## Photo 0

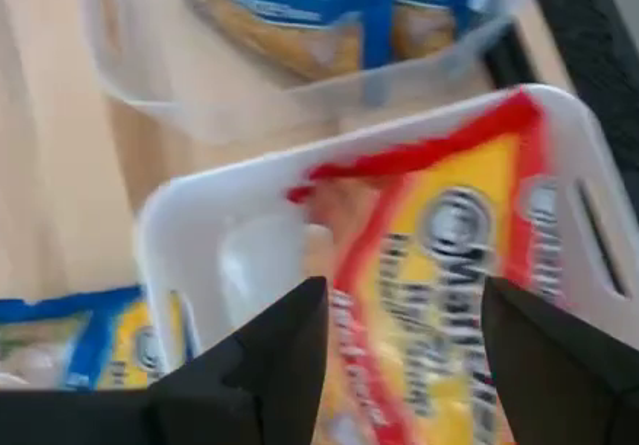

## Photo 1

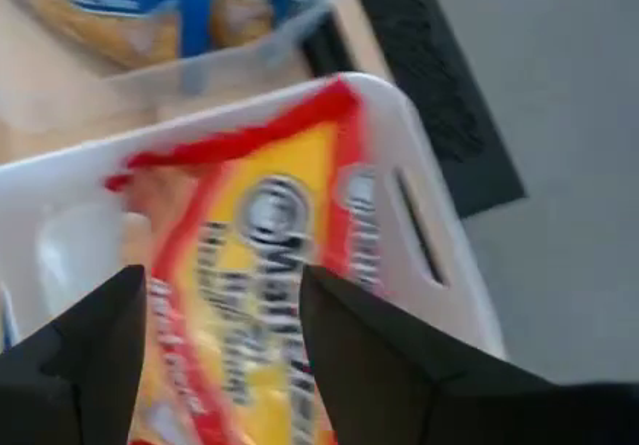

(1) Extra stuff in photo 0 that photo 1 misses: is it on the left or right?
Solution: Left
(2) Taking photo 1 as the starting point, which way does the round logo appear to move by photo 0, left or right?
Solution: Right
